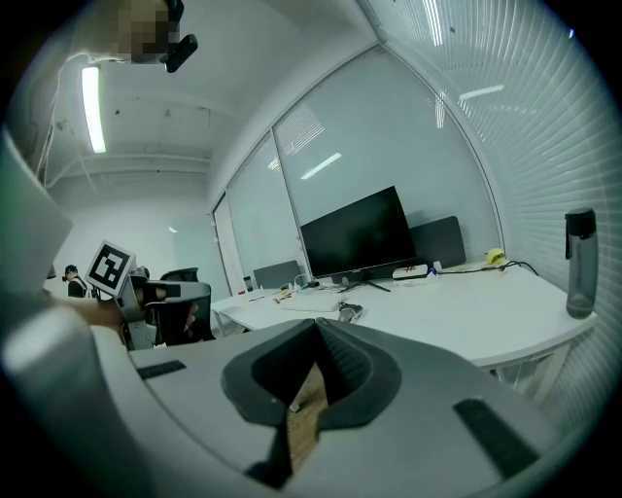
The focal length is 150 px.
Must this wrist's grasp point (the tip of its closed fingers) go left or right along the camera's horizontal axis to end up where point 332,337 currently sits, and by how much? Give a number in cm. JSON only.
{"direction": "right", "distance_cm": 1.9}

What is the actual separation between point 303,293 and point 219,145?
3128mm

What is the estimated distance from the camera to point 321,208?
1054 millimetres

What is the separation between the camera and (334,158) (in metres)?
0.927

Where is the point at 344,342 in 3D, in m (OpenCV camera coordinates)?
(0.017, 0.053, 0.072)

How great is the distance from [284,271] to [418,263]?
105.7 centimetres

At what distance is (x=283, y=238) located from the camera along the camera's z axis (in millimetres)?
1338

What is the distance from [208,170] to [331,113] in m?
3.104

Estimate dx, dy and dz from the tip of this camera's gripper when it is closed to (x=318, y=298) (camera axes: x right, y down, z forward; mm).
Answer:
(31, 216, 645)

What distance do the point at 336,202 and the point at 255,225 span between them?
3.496 feet

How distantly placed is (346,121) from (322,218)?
72.8 cm

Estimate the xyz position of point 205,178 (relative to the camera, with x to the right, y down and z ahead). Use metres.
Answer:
(-2.423, -1.541, 2.682)

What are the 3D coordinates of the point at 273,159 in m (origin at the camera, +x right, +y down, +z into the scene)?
(-0.400, -0.880, 1.312)

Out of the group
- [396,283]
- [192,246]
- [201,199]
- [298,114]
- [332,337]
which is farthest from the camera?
[201,199]

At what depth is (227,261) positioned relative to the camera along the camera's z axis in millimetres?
2382

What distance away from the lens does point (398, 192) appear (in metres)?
0.721

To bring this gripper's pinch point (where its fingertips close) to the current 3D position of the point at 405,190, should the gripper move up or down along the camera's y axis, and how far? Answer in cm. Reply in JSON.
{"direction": "up", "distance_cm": 36.4}

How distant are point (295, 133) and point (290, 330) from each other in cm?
148.5

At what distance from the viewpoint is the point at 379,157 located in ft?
2.456

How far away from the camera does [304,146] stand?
3.521ft

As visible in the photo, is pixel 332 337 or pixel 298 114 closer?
pixel 332 337

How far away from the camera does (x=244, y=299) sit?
4.475 feet

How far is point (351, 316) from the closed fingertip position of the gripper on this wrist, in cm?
41.5

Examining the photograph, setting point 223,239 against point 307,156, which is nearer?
point 307,156

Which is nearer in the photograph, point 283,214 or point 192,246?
point 283,214

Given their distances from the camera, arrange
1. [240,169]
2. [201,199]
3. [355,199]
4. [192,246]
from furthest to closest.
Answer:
[201,199], [192,246], [240,169], [355,199]

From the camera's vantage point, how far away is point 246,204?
1711 millimetres
